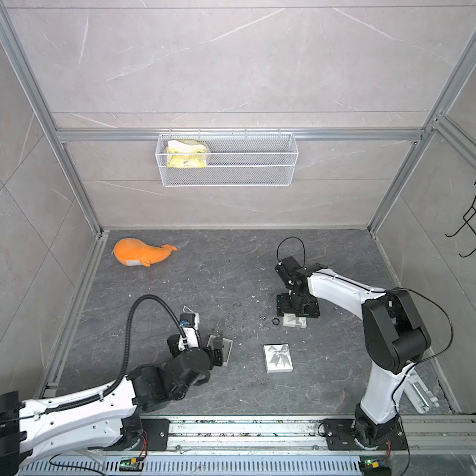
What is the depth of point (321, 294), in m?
0.670
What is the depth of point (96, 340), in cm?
91.8
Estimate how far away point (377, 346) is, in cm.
52.1
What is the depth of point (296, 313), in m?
0.851
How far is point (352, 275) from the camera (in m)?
1.080
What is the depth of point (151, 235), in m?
1.209
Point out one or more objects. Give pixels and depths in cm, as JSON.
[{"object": "orange plush whale", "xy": [133, 252], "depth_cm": 105.6}]
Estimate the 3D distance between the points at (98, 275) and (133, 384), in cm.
63.1
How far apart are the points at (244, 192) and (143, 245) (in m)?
0.438
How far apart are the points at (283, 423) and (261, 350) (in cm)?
20.0
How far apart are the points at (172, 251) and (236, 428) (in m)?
0.646
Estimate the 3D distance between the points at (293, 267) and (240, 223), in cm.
49.9
